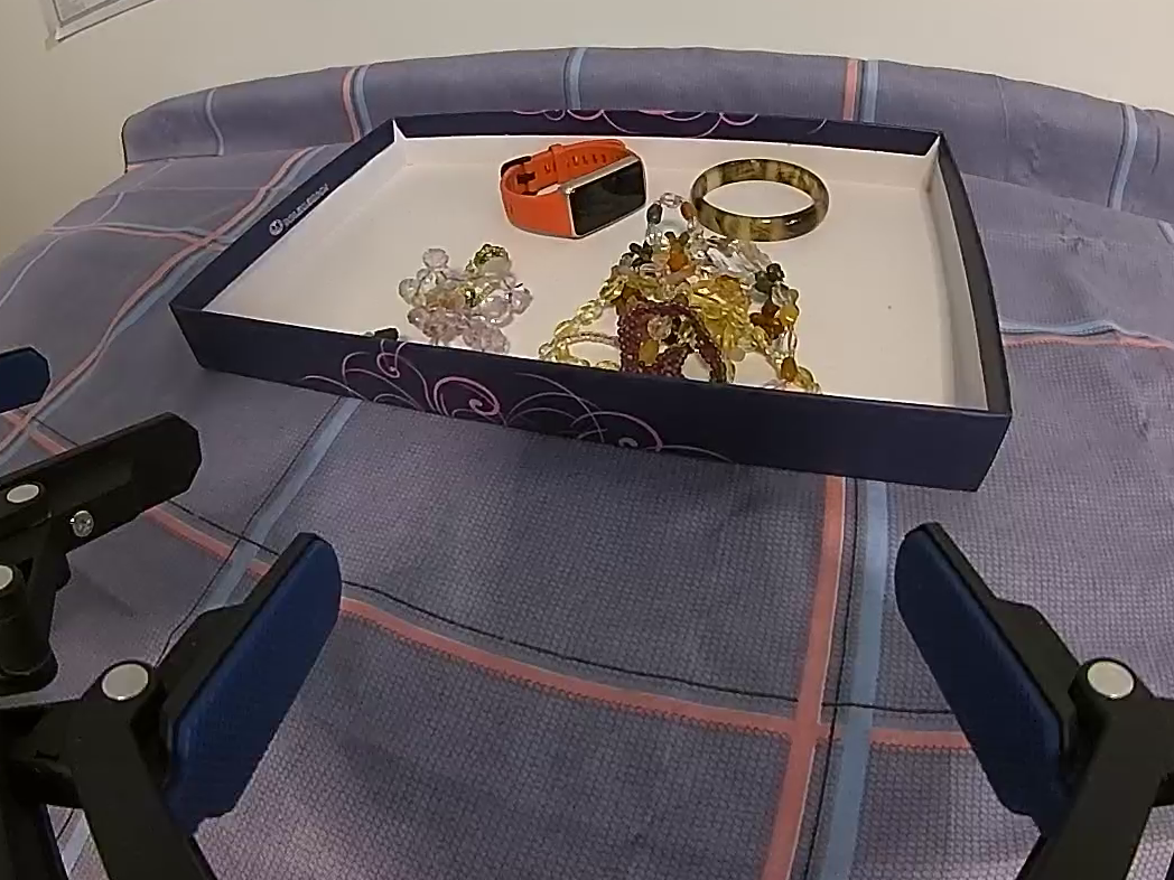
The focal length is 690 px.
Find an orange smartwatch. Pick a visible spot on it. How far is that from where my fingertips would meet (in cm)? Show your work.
Where the fingertips would meet: at (619, 536), depth ≈ 12.9 cm
Orange smartwatch: at (570, 189), depth ≈ 27.6 cm
Forward = object depth − fingertip depth = 27.6 − 12.9 = 14.7 cm
Right of the fingertips ≈ -1.9 cm
Down from the fingertips ≈ -10.1 cm
Distance = √(forward² + right² + down²) = √(14.7² + (-1.9)² + (-10.1)²) = 17.9 cm
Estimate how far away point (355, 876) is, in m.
0.107
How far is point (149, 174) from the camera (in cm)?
45.0
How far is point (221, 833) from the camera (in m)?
0.111
